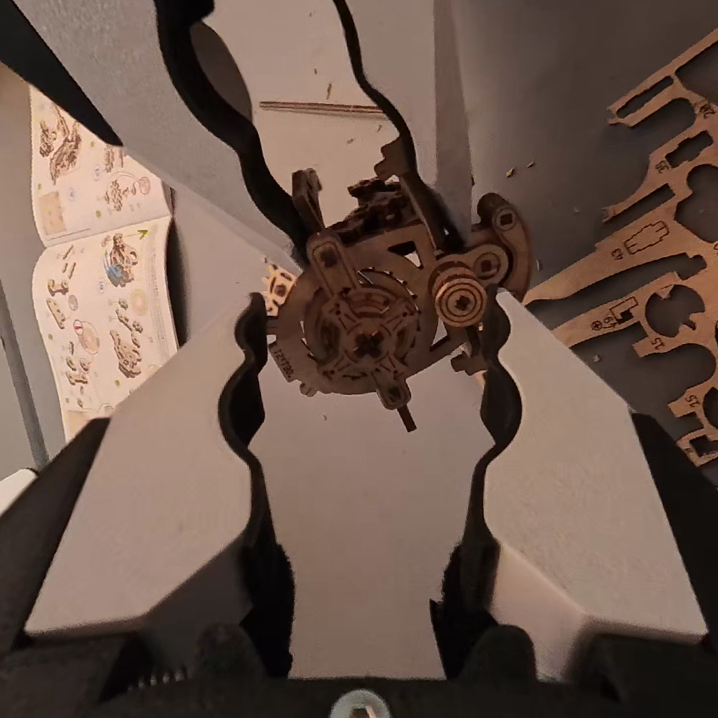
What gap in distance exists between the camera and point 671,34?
0.161 metres

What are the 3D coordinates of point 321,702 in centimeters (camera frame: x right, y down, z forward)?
(-0.3, 3.2, 5.3)

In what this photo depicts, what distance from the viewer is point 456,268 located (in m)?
0.137

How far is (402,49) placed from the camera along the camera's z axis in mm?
108

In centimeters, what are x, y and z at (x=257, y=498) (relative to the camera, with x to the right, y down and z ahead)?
(-1.4, 1.9, 7.9)

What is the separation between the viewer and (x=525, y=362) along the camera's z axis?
0.337 feet

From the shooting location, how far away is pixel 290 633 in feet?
0.949

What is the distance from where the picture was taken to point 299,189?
0.142m

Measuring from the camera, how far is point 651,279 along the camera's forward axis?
173 mm

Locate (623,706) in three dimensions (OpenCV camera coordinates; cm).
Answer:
(2.5, 3.3, 5.2)

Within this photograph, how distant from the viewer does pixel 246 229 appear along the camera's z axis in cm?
13.3

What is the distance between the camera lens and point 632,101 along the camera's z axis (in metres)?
0.168
